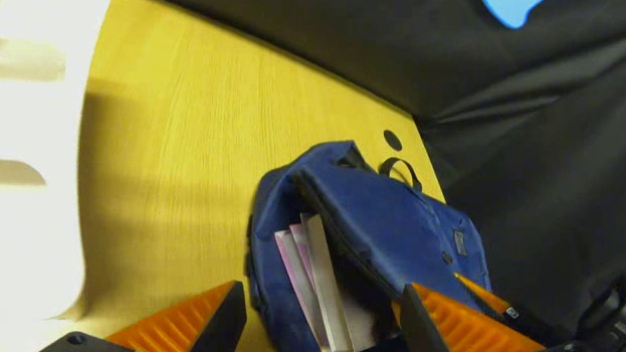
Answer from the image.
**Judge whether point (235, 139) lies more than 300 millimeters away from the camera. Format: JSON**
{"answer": true}

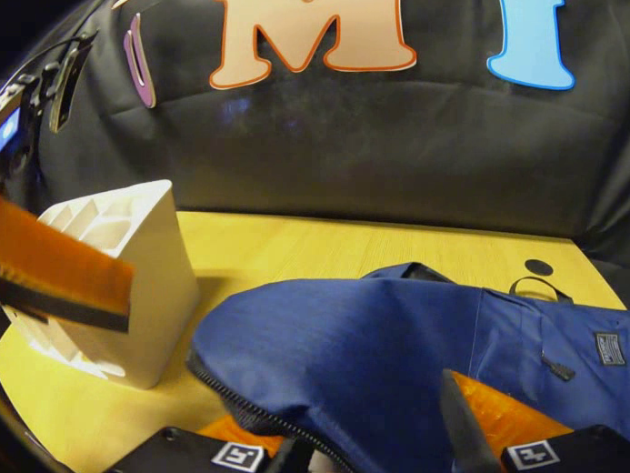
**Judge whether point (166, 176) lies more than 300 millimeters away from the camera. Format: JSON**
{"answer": true}

